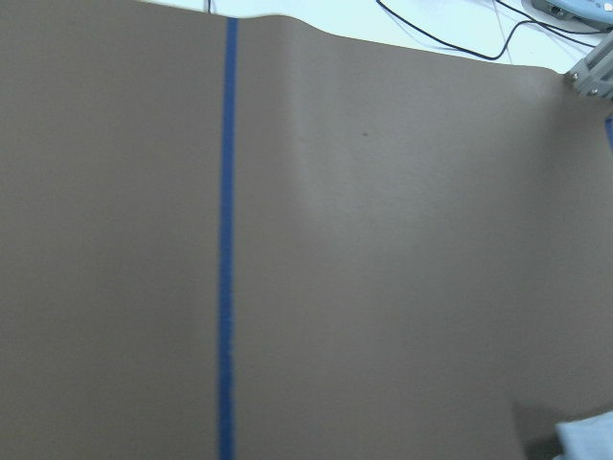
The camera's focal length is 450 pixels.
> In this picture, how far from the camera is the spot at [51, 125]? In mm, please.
335
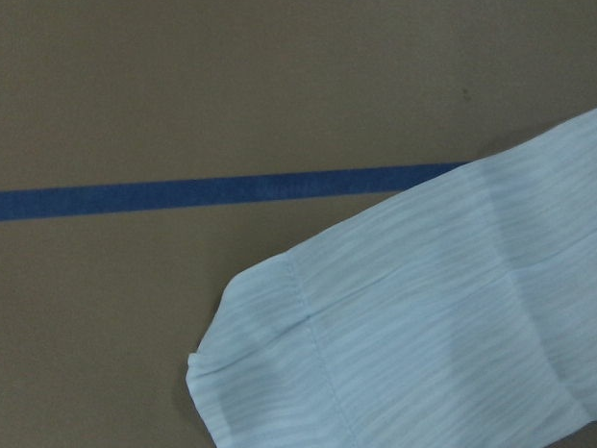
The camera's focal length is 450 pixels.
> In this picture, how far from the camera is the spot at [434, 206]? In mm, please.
181
